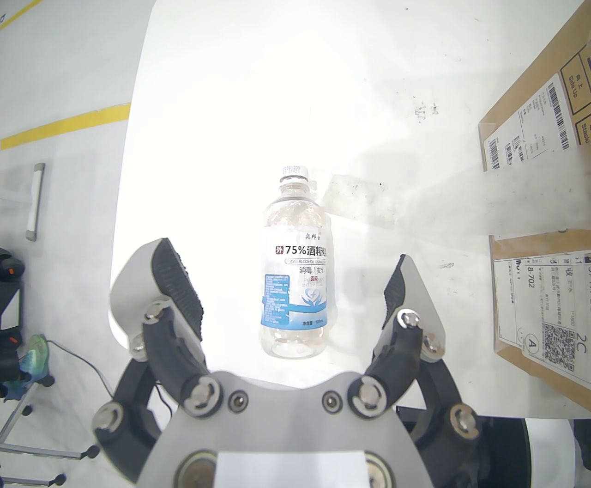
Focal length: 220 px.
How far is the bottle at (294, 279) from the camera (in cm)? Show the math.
Real size: about 17.7 cm
Edges: (293, 358), (297, 166)
Size in the image = sqrt((297 - 293)^2 + (358 - 166)^2) = 192 px
Depth = focal length * real size / size in the image = 220 * 17.7 / 192 = 20.3 cm
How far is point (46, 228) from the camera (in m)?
1.18
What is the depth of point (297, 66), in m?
0.27
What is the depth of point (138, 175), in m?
0.31
